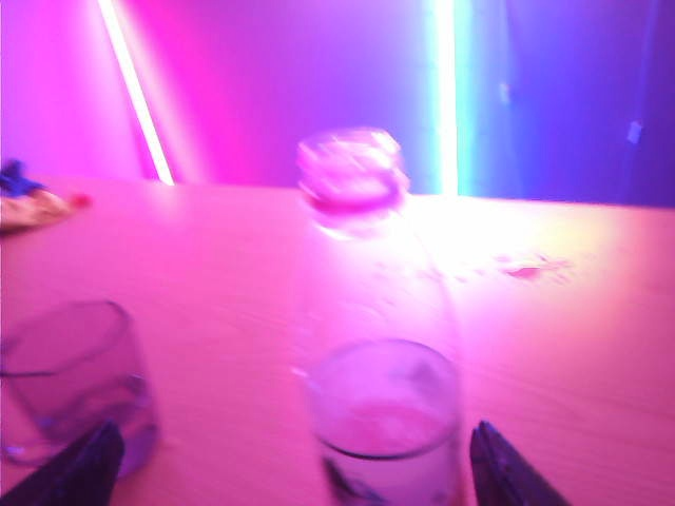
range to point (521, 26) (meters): 1.6
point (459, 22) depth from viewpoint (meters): 1.6
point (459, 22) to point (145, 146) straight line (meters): 1.6
